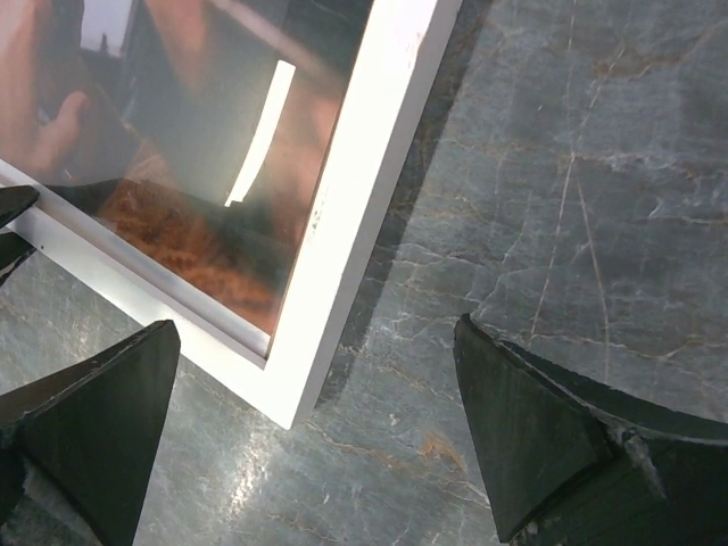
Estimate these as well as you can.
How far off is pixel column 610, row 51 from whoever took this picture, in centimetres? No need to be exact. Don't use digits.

fifteen centimetres

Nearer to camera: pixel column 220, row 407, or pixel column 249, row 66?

pixel column 249, row 66

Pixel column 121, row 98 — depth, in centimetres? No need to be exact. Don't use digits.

twenty-three centimetres

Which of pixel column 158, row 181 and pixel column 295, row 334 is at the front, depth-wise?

pixel column 295, row 334

